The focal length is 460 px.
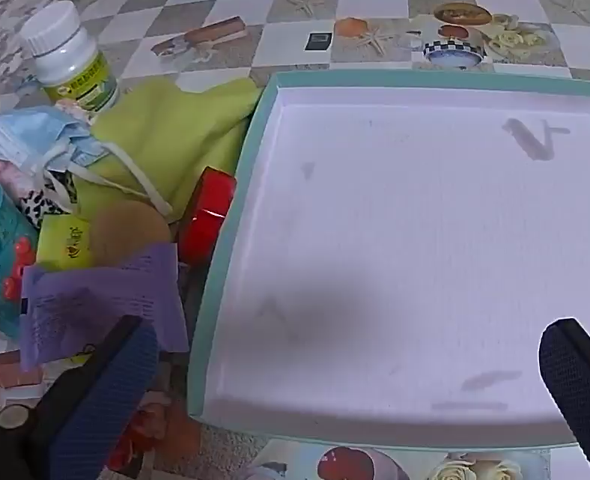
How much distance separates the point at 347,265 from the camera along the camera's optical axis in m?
0.26

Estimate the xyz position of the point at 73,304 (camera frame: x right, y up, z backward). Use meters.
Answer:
(-0.109, -0.034, -0.207)

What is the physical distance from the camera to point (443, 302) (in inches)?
9.20

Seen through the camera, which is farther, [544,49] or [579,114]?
[544,49]

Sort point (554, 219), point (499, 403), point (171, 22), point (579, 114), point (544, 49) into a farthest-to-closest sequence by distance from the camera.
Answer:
point (171, 22)
point (544, 49)
point (579, 114)
point (554, 219)
point (499, 403)

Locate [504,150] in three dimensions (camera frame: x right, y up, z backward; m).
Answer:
(0.136, 0.056, -0.273)

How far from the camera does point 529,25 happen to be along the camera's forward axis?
338 millimetres

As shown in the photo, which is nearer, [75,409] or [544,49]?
[75,409]

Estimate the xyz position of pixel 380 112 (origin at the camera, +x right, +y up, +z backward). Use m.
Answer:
(0.059, 0.088, -0.307)

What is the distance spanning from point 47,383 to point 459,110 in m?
0.33

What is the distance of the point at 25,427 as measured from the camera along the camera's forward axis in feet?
0.22

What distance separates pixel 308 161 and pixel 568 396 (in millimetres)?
234

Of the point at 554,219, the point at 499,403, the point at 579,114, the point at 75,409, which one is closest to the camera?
the point at 75,409

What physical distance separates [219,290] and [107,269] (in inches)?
2.36

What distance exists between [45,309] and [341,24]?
327 millimetres

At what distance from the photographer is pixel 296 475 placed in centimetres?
20.4

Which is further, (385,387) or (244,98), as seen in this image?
(244,98)

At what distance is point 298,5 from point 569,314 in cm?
35.7

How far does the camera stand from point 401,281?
24.4cm

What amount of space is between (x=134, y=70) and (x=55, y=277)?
259 millimetres

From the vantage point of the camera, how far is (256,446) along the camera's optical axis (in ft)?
0.70

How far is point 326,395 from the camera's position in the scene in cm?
22.1

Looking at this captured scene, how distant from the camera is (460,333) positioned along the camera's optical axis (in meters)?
0.22
